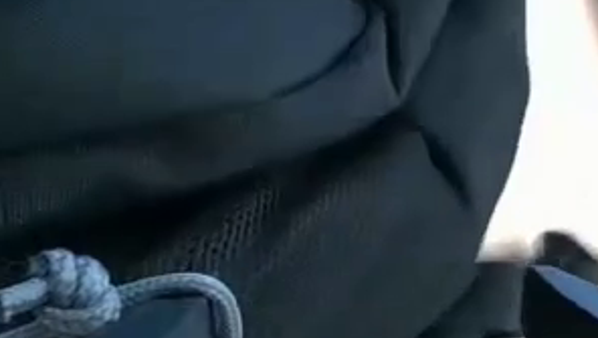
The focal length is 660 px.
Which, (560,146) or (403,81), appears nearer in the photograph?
(403,81)

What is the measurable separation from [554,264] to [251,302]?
19.8 cm

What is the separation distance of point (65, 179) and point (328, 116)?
0.070 metres

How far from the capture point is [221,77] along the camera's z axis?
0.537 feet

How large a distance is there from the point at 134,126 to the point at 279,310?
0.190ft

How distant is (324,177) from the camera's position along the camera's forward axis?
0.176 metres

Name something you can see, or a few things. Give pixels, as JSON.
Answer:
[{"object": "grey zipper cord", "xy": [126, 298]}]

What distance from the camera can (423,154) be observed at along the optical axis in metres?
0.189

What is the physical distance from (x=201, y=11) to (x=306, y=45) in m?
0.030

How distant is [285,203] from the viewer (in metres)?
0.169

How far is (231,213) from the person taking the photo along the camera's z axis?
16.3 centimetres

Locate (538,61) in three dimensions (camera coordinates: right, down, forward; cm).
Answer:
(12.9, -5.8, 34.8)

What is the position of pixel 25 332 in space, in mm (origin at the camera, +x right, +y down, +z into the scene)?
(-54, 33, 130)

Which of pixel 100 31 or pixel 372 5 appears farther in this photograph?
pixel 372 5

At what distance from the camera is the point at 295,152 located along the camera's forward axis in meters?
0.173

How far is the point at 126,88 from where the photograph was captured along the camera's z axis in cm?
15.1

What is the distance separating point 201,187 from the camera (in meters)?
0.161
